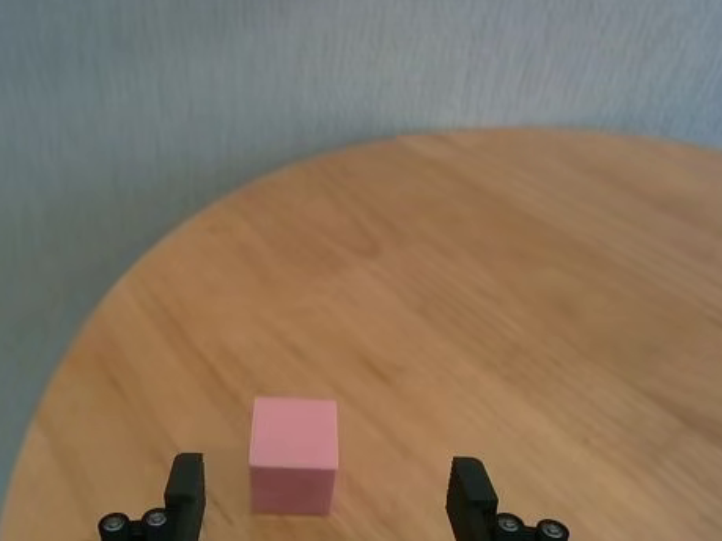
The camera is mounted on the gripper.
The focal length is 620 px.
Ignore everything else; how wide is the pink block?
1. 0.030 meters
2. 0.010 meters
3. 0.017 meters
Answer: 1
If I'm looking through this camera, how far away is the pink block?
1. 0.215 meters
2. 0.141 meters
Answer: 1
